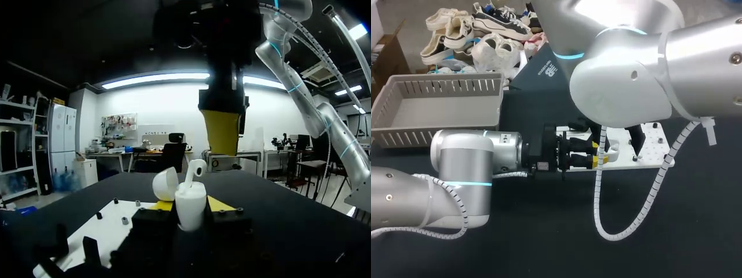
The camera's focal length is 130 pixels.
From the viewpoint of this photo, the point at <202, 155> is 2.89 metres away.
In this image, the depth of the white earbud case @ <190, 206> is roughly 0.09 metres.
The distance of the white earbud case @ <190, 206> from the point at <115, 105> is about 3.89 metres.
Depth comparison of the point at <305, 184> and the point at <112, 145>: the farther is the point at <112, 145>.
